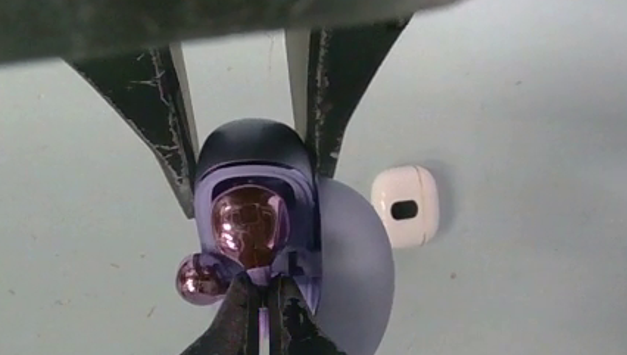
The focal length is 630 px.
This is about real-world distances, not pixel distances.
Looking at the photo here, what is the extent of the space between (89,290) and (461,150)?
0.269 meters

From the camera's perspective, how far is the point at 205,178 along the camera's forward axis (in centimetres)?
14.3

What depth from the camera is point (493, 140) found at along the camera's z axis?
464mm

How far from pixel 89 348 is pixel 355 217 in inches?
11.74

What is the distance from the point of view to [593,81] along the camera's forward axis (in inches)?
19.23

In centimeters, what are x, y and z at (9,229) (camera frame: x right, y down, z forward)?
(-18.1, 3.1, 36.3)

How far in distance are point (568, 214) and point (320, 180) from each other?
1.280 ft

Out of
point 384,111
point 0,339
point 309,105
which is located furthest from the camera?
point 384,111

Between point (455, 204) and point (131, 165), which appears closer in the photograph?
point (131, 165)

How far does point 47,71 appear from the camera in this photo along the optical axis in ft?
1.206

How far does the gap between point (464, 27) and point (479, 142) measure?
0.080m

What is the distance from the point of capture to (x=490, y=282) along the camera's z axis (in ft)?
1.536

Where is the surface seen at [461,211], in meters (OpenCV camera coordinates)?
(0.104, 0.025, 0.458)

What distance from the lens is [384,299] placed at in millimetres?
144

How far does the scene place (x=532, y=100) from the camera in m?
0.472

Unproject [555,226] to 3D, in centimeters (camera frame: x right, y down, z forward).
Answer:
(17.9, 3.7, 48.4)

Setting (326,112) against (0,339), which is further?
(0,339)

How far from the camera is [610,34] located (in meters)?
0.491

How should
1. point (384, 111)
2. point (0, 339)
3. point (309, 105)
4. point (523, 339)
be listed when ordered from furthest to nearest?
1. point (523, 339)
2. point (384, 111)
3. point (0, 339)
4. point (309, 105)

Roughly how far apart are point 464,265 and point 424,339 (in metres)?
0.060

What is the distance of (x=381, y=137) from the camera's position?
436 millimetres

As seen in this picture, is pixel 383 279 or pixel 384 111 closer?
pixel 383 279

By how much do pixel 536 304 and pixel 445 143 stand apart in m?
0.143
